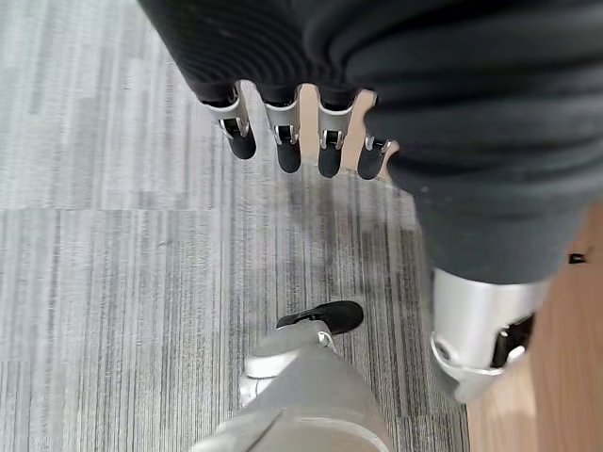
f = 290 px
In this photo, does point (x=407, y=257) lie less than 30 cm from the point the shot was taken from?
no
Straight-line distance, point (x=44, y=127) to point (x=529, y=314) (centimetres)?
~87 cm
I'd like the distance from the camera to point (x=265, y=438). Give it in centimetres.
~12 cm
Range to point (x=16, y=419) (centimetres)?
~54 cm
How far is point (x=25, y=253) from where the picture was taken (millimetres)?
~584 mm
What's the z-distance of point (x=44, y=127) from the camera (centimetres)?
~63 cm
